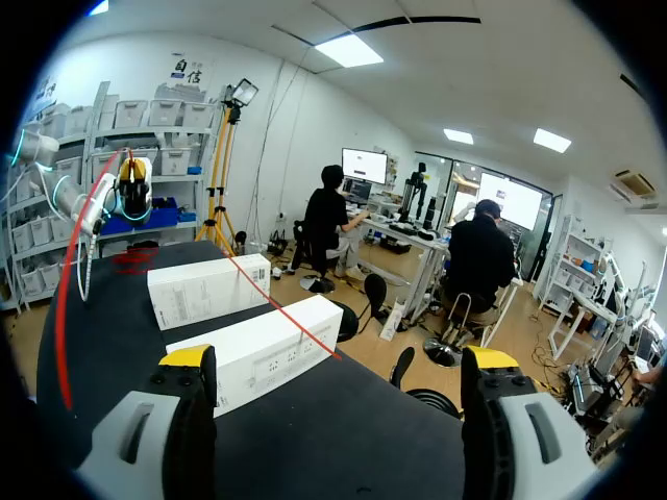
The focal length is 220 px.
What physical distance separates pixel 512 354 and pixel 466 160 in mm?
4893

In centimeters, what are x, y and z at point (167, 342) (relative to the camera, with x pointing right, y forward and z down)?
(-33.4, 30.4, 17.0)

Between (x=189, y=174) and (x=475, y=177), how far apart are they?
596.5 centimetres

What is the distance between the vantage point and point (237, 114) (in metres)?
1.548

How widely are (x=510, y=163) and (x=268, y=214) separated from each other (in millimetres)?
5226

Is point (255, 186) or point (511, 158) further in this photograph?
point (511, 158)

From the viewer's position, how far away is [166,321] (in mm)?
325

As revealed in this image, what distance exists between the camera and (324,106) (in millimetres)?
2802

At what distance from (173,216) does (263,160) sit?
4.585ft

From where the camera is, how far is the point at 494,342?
167.2 cm

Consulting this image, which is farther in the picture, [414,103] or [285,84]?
[414,103]

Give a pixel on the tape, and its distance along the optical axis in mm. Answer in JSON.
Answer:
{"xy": [292, 320], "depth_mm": 308}

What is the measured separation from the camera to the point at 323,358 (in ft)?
1.246

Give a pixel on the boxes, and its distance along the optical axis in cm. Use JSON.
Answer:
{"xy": [224, 291], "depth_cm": 41.3}

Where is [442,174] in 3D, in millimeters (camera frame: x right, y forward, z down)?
(2755, 5125, -2146)

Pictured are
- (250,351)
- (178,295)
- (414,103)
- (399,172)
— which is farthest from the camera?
(399,172)

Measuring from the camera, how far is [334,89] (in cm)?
275.9

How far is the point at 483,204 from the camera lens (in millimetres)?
1217

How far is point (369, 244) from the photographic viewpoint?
412.4cm
